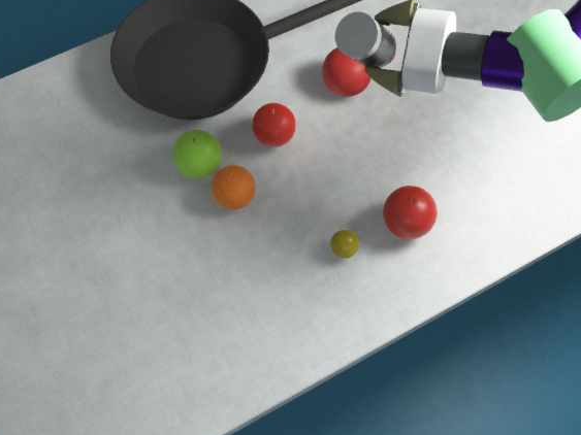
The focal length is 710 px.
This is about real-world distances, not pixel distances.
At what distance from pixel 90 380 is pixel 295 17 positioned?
2.012ft

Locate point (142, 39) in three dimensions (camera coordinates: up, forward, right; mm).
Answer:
(282, 1148, -234)

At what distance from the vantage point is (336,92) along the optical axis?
1.078 m

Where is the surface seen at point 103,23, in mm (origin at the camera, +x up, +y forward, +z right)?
(537, 2006, -516)

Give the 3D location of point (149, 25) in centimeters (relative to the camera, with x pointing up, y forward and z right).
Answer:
(30.5, 114.8, -22.4)

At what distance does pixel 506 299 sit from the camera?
5.432 feet

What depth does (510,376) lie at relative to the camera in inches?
62.09

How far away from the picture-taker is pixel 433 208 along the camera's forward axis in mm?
964

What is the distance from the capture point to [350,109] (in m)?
1.100

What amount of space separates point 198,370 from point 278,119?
1.207 feet

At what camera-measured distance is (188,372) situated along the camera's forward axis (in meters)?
0.925

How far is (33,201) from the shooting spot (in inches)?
40.68

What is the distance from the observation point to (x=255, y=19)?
3.681 feet

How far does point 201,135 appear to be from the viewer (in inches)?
39.71

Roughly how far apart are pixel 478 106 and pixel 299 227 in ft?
1.126
